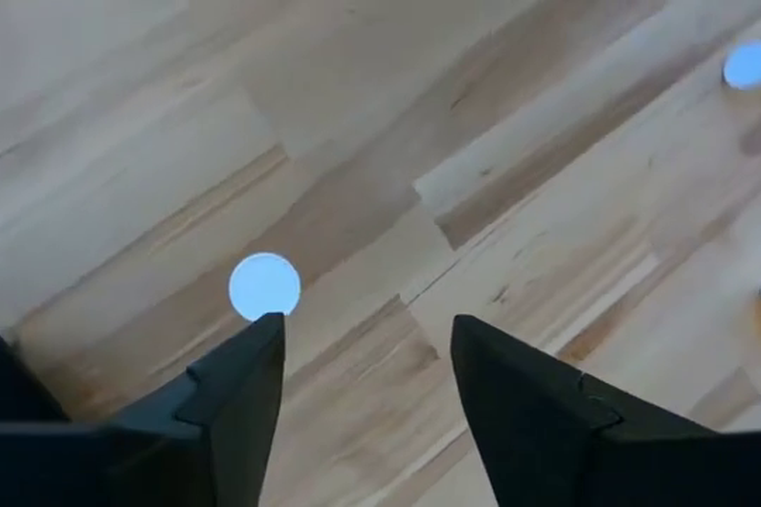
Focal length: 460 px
the white cap at 753,61 above/below tool axis (wrist cam) ... 74 millimetres up.
required lateral move for the white cap at 753,61 ... Right.
TCP approach offset of the white cap at 753,61 ... 204 millimetres.
